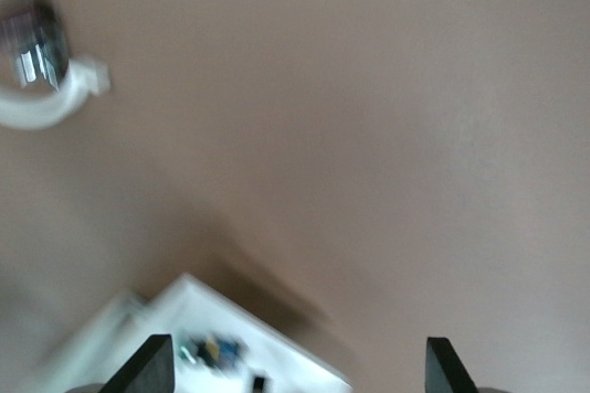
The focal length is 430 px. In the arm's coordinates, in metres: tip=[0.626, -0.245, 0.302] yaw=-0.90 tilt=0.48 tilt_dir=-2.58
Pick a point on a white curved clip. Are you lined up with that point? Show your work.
White curved clip: at (7, 107)
Going straight down, the gripper lands at: (330, 94)
Gap right in the picture ≈ -0.333 m
Gap up in the picture ≈ -0.010 m
Picture right, in the arm's axes = (cos(yaw), sin(yaw)) = (cos(-0.90), sin(-0.90)) = (0.622, -0.783)
Picture up, in the arm's axes = (-sin(yaw), cos(yaw)) = (0.783, 0.622)
Move = gap right × picture right + gap up × picture up = -0.333 × (0.622, -0.783) + (-0.010) × (0.783, 0.622) = (-0.215, 0.255) m
New position = tip + move = (0.626, -0.245) + (-0.215, 0.255) = (0.411, 0.010) m
Distance to move = √((-0.215)² + 0.255²) = 0.334 m
Lined up (within 0.02 m)? 0.334 ≥ 0.02, so no
